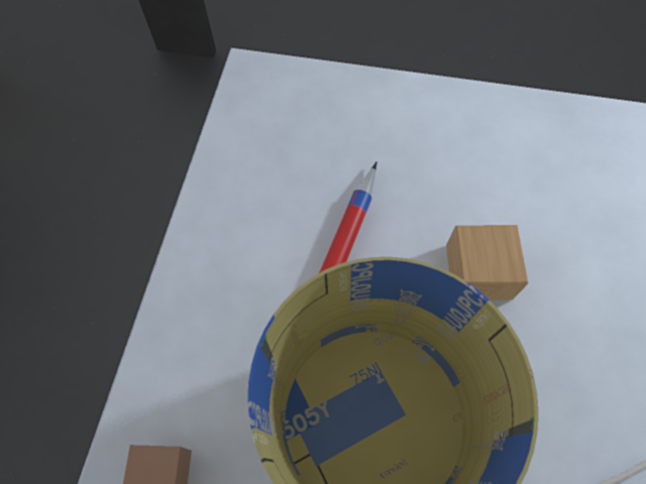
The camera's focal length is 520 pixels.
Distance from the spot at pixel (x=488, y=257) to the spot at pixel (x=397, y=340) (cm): 9
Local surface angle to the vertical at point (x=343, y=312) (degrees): 4
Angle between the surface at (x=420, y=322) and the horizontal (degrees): 86
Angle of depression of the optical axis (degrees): 64
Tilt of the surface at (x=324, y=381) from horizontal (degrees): 0
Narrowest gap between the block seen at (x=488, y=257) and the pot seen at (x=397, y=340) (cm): 4
